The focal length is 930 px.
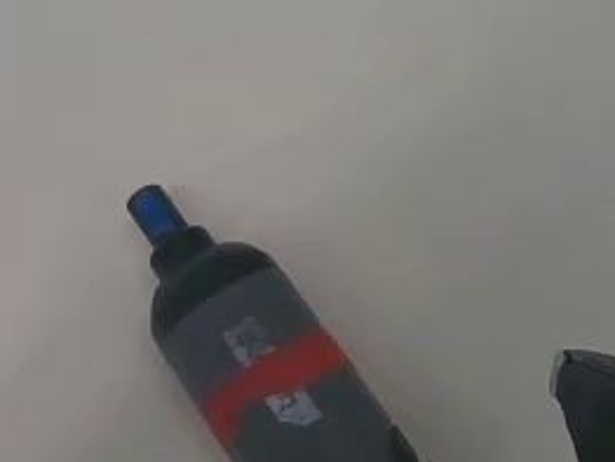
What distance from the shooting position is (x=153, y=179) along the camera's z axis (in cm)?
24.4

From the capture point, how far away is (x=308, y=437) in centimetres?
18.7

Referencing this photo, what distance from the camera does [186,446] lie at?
0.714 ft

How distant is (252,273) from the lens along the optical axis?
0.204 metres

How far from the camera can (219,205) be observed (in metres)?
0.242

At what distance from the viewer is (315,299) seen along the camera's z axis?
0.767 ft

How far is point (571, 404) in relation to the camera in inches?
4.19

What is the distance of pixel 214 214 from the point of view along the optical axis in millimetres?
241

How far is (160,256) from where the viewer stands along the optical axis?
0.705 feet
